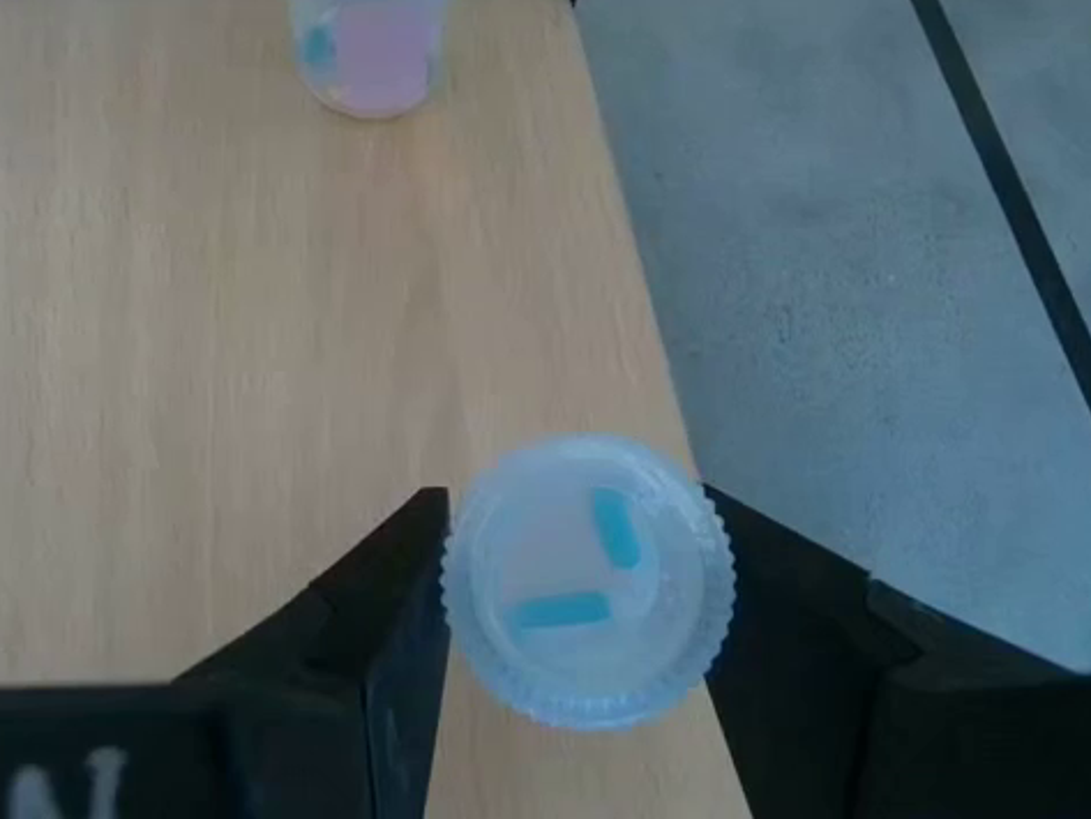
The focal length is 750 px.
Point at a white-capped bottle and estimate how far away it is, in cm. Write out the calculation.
Location: (587, 580)
Opposite edges: (589, 434), (589, 730)
Apparent size = 730 - 434 = 296 px
Physical size ≈ 3.1 cm
Depth = focal length · physical size / apparent size = 750 · 3.1 / 296 = 7.9 cm
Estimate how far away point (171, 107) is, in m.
0.172
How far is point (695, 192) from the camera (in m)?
1.364
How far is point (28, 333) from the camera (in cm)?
15.1
